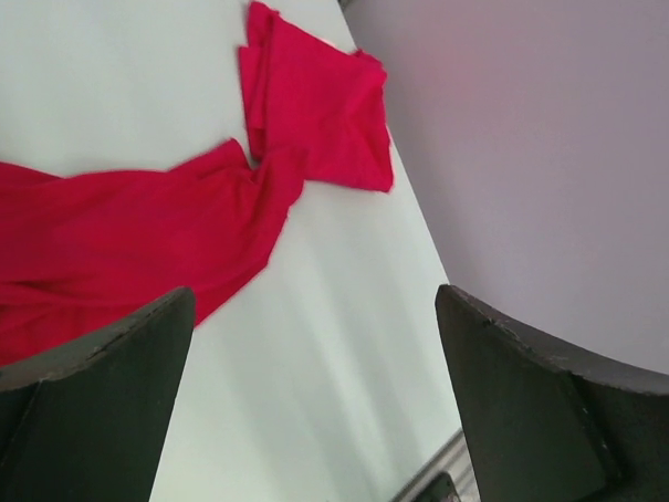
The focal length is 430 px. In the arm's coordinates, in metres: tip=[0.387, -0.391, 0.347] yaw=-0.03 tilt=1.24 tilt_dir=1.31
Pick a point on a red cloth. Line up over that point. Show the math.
Red cloth: at (65, 254)
Spot straight below the gripper: (122, 346)
Gap right in the image ~ -0.061 m
Gap up in the image ~ 0.077 m
Image right, in the arm's axes = (cos(yaw), sin(yaw)) = (cos(-0.03), sin(-0.03)) = (1.000, -0.030)
Image up, in the arm's axes = (-sin(yaw), cos(yaw)) = (0.030, 1.000)
Move = gap right * image right + gap up * image up = -0.061 * (1.000, -0.030) + 0.077 * (0.030, 1.000) = (-0.059, 0.079) m
Goal = tip + move = (0.387, -0.391) + (-0.059, 0.079) = (0.328, -0.312) m
Length of the move = sqrt((-0.059)**2 + 0.079**2) = 0.099 m
Lined up already (within 0.02 m)? 0.099 >= 0.02, so no
